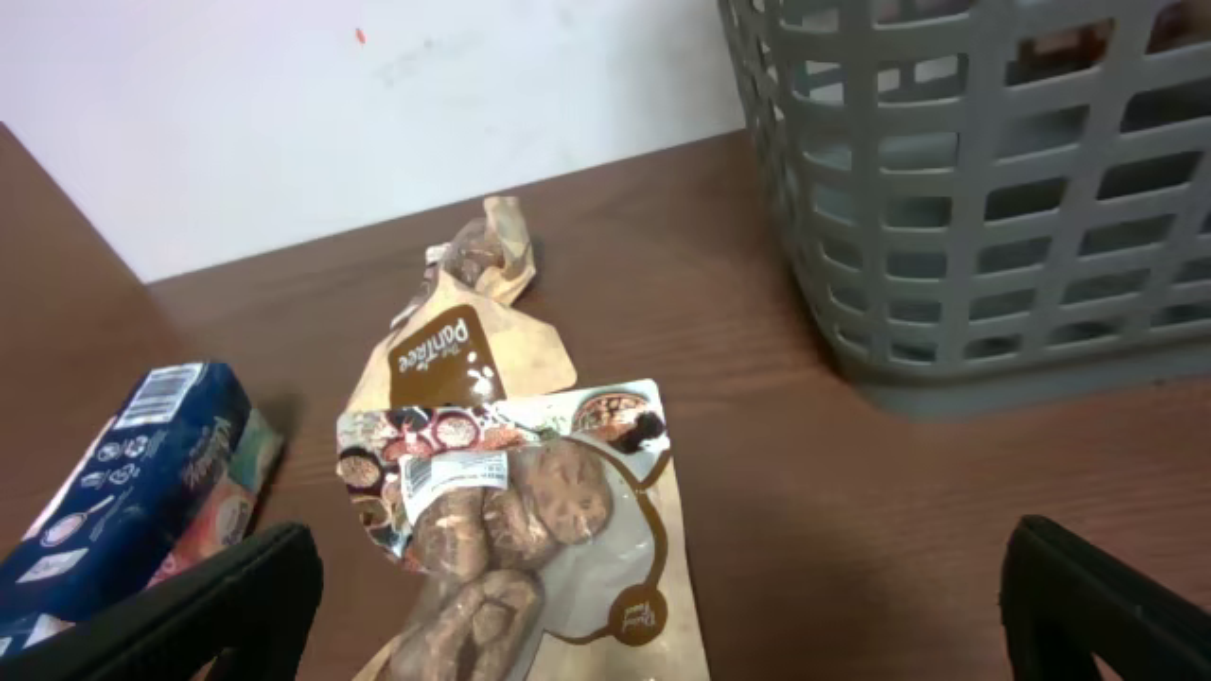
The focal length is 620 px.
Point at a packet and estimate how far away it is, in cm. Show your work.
Pixel: (526, 509)
Edges: (387, 550), (681, 528)
Size in pixels = sqrt((681 - 387)^2 + (550 - 528)^2) = 295 px
Actual size ≈ 12.7 cm
Depth = focal length * actual size / size in pixels = 620 * 12.7 / 295 = 26.7 cm
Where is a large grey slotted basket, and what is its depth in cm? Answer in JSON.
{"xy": [986, 169], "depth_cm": 18.3}
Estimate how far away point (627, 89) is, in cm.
57.3
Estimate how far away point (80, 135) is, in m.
0.588
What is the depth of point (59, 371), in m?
0.565
